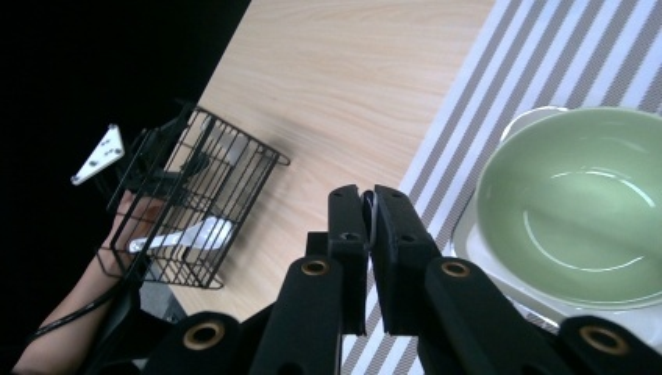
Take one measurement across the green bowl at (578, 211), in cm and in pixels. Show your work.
Actual size ≈ 11.8 cm
Edge pixels: (567, 111), (567, 302)
Size in the image = 302 − 111 = 191 px
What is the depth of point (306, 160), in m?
0.442
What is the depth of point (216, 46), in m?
0.957
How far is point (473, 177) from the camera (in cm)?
30.8
